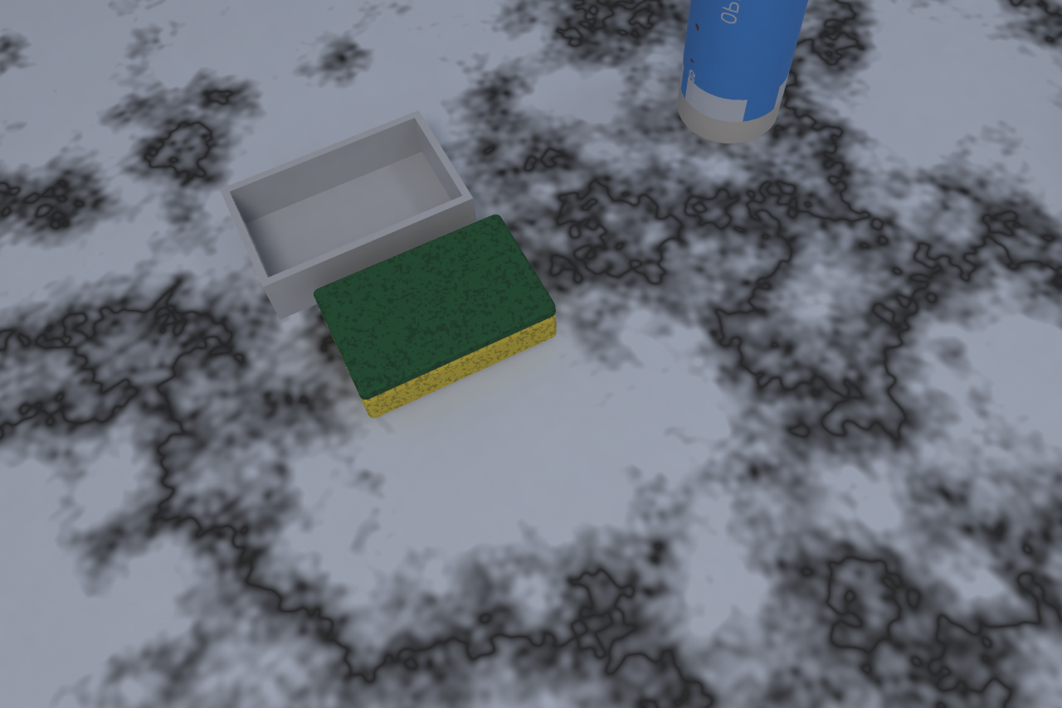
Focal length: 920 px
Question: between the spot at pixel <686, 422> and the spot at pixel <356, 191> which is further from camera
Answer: The spot at pixel <356, 191>

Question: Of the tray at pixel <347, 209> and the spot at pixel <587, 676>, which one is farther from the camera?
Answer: The tray at pixel <347, 209>

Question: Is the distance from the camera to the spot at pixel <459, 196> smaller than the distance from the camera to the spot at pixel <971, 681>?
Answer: No

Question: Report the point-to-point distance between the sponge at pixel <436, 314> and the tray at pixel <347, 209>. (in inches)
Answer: About 3.6 in

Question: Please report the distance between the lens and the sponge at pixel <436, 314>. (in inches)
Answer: About 15.1 in

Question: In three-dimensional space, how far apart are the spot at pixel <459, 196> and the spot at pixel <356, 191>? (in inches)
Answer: About 2.3 in

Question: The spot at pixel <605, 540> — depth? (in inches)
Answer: About 14.0 in

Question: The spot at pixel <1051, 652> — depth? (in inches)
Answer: About 13.0 in

